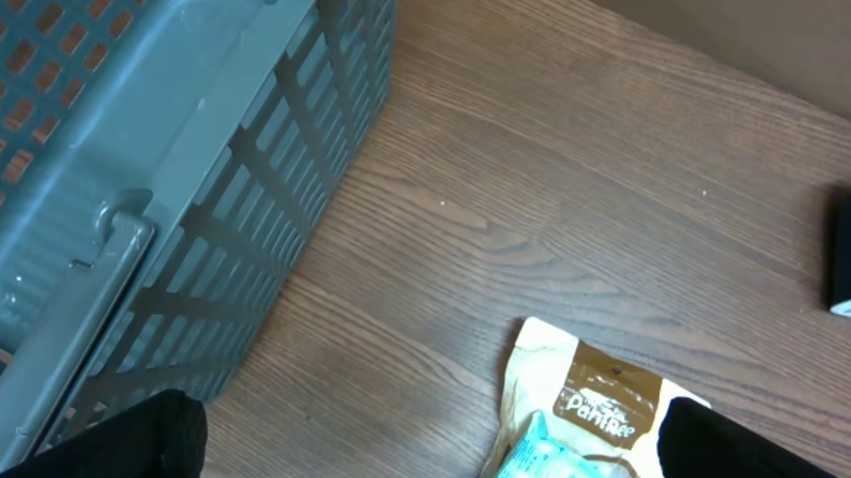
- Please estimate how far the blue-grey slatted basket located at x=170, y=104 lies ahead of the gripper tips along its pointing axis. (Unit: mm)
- 363 mm.
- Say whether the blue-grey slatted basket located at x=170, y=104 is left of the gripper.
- Yep.
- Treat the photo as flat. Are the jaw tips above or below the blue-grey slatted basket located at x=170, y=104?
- Below.
